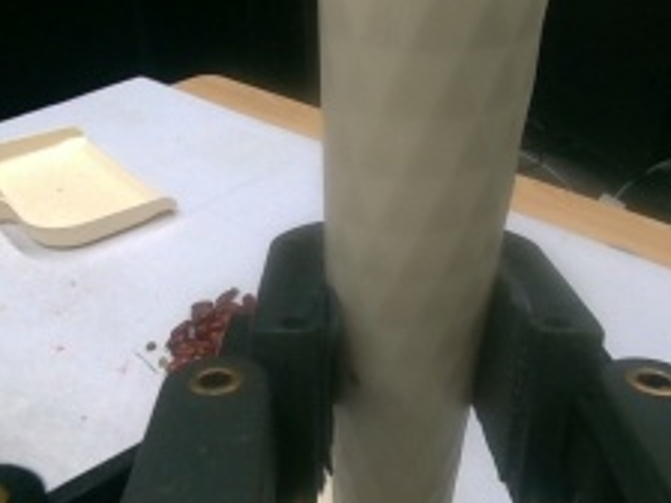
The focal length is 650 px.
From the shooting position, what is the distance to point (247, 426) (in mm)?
65

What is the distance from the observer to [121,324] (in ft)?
1.285

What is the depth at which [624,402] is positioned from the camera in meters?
0.068

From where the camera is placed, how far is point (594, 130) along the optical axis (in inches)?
71.71

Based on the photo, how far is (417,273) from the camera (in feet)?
0.261

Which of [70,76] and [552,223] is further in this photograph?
[70,76]

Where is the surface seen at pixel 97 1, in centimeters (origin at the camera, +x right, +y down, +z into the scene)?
(-49.3, -51.9, 135.9)

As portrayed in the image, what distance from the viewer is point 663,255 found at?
1.609 ft

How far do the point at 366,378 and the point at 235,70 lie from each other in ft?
5.689

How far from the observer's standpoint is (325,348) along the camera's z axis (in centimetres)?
8.0

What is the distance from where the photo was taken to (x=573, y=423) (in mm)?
78

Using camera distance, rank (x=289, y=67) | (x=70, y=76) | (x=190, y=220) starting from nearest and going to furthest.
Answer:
(x=190, y=220) < (x=70, y=76) < (x=289, y=67)

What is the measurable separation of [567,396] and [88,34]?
1469 millimetres

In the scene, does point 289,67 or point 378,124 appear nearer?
point 378,124

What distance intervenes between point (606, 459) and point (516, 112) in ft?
0.129

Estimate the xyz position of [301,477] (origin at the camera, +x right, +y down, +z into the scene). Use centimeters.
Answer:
(-0.4, 2.9, 8.2)

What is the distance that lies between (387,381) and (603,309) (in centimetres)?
36.2

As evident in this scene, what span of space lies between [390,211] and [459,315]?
1.9 centimetres

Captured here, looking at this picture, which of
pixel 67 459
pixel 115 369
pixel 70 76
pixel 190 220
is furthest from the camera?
pixel 70 76

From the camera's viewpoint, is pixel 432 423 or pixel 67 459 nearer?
pixel 432 423

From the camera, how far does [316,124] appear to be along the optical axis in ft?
2.242

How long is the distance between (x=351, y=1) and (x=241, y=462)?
46 mm

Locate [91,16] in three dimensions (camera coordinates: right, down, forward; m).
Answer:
(-0.503, -0.486, 1.354)
